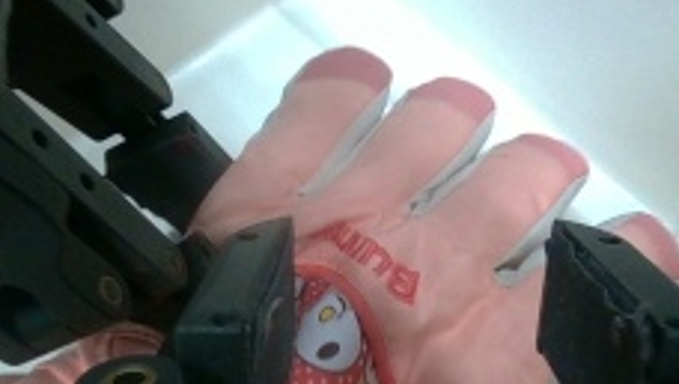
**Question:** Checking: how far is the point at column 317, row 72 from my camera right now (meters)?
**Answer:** The point at column 317, row 72 sits about 0.173 meters away.

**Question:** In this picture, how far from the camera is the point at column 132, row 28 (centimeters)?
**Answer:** Roughly 25.7 centimeters from the viewpoint.

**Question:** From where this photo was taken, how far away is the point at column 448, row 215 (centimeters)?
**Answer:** Maybe 15.4 centimeters.

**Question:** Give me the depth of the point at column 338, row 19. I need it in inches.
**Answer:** Close to 12.1 inches.

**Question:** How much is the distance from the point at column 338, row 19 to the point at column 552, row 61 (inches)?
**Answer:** ~4.0 inches

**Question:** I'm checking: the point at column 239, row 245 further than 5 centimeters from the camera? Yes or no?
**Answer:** yes

